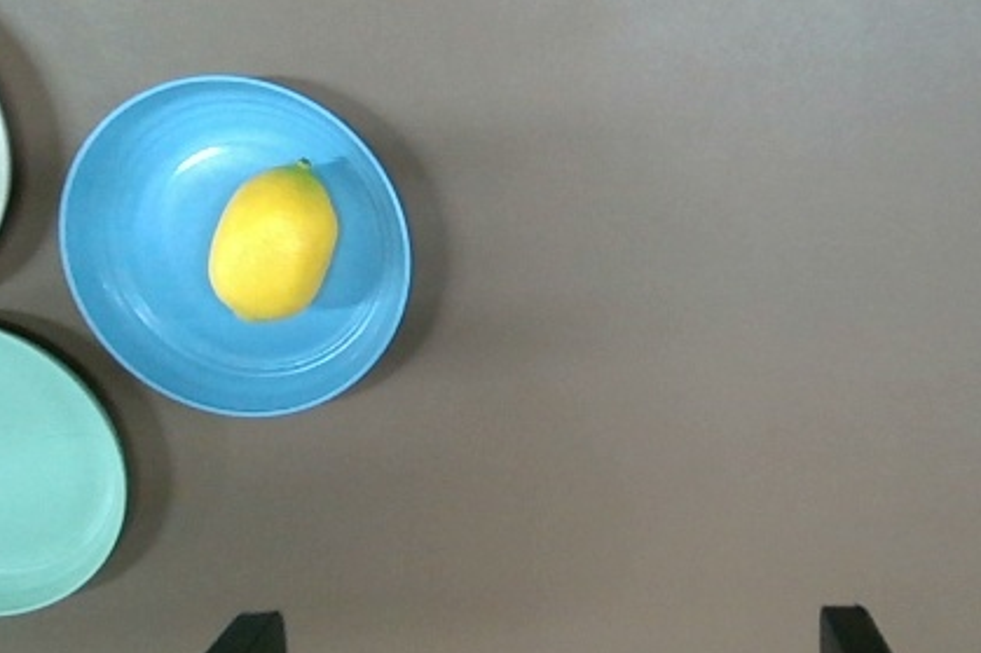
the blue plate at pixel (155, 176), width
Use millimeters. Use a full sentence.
The real width of the blue plate at pixel (155, 176) is roughly 199 millimeters.
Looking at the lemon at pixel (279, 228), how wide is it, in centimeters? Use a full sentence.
From the image, the width of the lemon at pixel (279, 228) is estimated at 5.8 centimeters.
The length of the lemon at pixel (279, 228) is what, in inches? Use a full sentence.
From one end to the other, the lemon at pixel (279, 228) is roughly 3.5 inches.
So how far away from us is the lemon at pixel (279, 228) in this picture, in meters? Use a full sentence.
The lemon at pixel (279, 228) lies at roughly 0.461 meters from the camera.
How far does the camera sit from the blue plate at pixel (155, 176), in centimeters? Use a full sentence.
Seen from the camera, the blue plate at pixel (155, 176) lies at a depth of 51.9 centimeters.
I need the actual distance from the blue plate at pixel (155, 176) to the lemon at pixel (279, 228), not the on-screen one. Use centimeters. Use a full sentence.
The lemon at pixel (279, 228) lies at a distance from the blue plate at pixel (155, 176) of about 11.5 centimeters.
